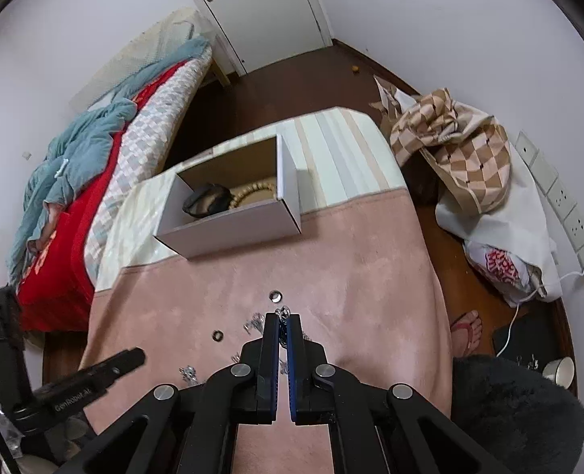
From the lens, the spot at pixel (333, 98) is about 127.2 centimeters away.
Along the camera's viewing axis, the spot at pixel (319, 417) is 5.8 centimeters out.
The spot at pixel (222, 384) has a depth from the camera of 6.3 centimeters.
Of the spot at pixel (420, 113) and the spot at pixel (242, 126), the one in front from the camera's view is the spot at pixel (420, 113).
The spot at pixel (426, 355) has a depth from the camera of 19.2 centimeters.
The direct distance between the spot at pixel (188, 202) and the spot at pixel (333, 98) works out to 127.6 centimeters.
